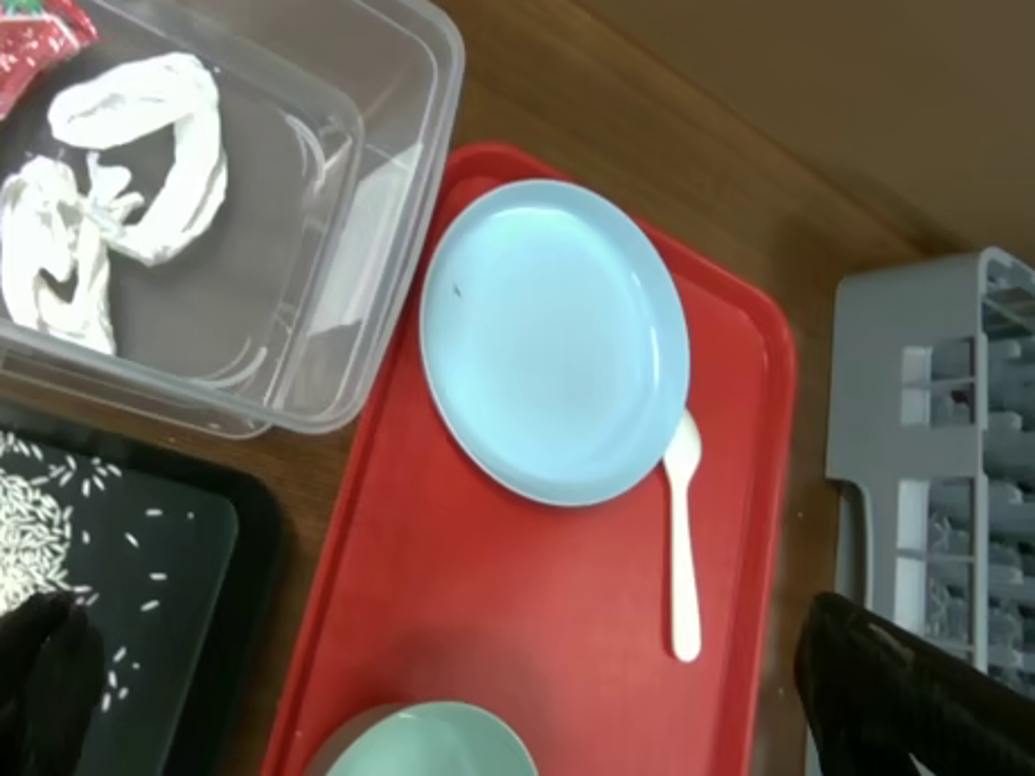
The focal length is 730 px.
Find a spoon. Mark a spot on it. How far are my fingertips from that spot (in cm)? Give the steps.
Where the fingertips would meet: at (439, 631), depth ≈ 9.5 cm
Spoon: at (684, 450), depth ≈ 46.0 cm
Ahead = object depth - fingertip depth = 46.0 - 9.5 = 36.5 cm
Right of the fingertips ≈ 15.0 cm
Down from the fingertips ≈ 1.5 cm
Distance = √(ahead² + right² + down²) = √(36.5² + 15.0² + 1.5²) = 39.5 cm
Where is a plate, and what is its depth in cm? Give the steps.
Location: (553, 323)
Edges: (555, 181), (555, 504)
Size in the image = 504 - 181 = 323 px
Physical size ≈ 18.7 cm
Distance = focal length × physical size / size in the image = 730 × 18.7 / 323 = 42.3 cm
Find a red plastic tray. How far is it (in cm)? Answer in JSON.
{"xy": [488, 605], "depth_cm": 38.6}
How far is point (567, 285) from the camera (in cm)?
43.7
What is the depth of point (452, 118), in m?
0.296
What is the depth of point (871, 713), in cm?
7.9
